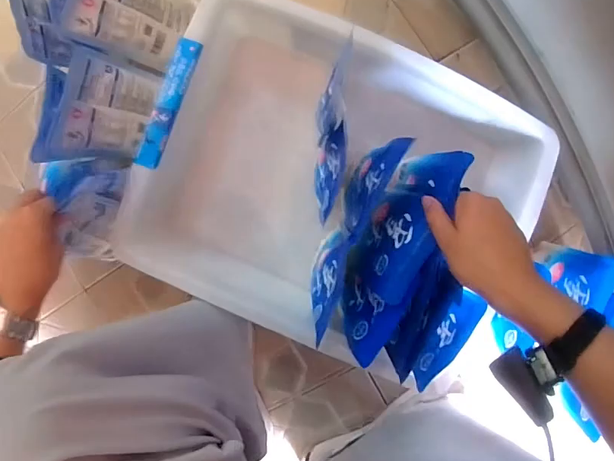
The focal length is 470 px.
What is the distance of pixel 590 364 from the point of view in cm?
29.8

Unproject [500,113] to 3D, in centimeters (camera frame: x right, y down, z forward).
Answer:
(22.7, -13.1, 49.5)

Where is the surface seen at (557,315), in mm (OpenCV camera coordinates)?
(204, 64, 334)

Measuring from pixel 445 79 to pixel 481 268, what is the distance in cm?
22.4

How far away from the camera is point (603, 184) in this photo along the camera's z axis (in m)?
0.455

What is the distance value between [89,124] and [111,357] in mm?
286

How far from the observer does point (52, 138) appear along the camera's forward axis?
1.359 feet

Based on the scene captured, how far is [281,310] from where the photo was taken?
525 mm

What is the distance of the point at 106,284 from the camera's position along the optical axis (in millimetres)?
630

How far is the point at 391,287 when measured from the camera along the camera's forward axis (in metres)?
0.445

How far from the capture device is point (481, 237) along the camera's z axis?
0.368 m

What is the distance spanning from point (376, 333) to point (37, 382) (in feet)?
1.062

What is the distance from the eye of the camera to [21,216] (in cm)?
36.1

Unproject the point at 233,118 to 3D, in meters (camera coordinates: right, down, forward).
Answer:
(-0.090, -0.141, 0.576)

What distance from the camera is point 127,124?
49.8 centimetres
